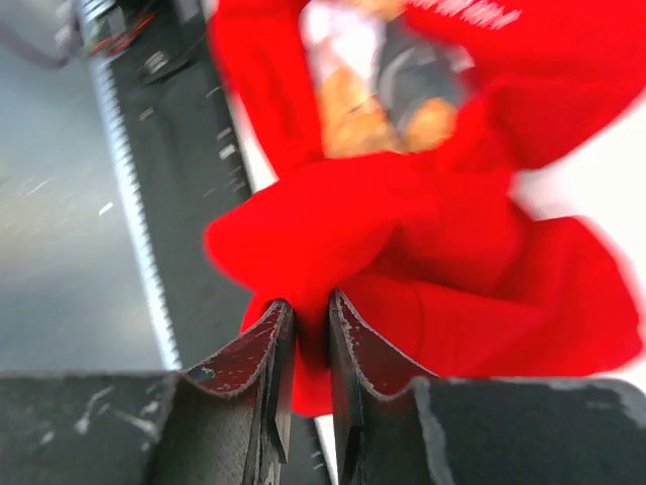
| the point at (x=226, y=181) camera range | 0.373 metres |
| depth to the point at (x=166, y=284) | 0.389 metres |
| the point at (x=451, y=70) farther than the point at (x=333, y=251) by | 0.096 metres |
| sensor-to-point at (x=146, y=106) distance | 0.403 metres |
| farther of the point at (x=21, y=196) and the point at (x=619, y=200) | The point at (x=21, y=196) |
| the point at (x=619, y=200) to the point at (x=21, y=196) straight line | 0.591 metres |
